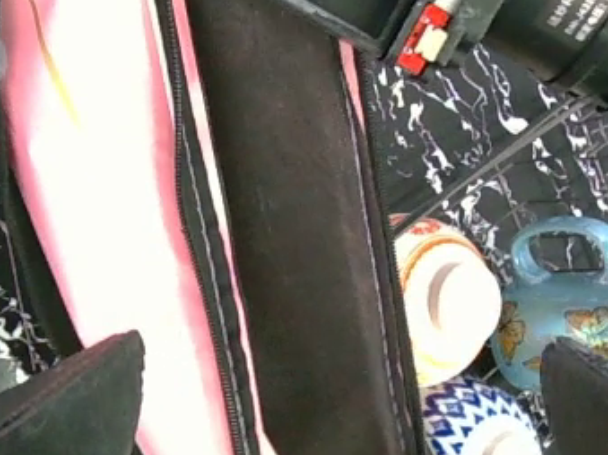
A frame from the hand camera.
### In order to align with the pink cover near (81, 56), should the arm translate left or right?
I'm going with left.

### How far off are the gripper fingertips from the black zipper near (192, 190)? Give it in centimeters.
Around 12 centimeters, I'd say.

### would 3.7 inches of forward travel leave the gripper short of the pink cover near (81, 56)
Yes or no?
Yes

